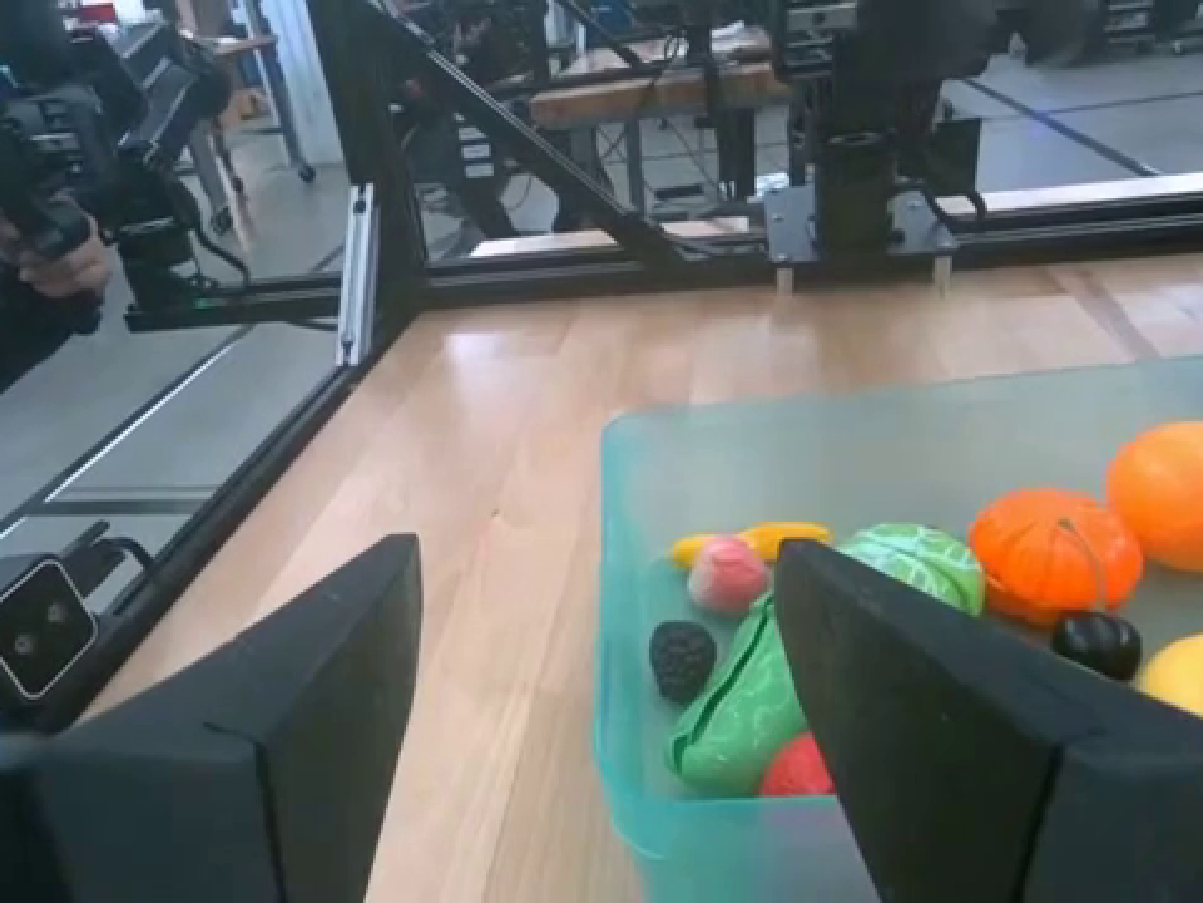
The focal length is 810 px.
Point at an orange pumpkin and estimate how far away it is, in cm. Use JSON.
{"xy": [1053, 548], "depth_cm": 27.2}
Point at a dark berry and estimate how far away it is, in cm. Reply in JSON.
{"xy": [680, 640], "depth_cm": 28.1}
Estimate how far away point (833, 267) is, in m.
0.581
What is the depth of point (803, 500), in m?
0.336
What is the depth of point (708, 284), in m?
0.624
